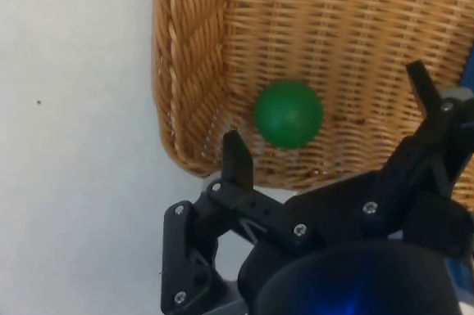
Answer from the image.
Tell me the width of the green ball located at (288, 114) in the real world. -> 4.4 centimeters
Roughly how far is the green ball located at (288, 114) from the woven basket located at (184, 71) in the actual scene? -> 6.9 centimeters
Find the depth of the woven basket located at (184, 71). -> 27.7 centimeters
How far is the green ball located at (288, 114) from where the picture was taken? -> 30.7 centimeters
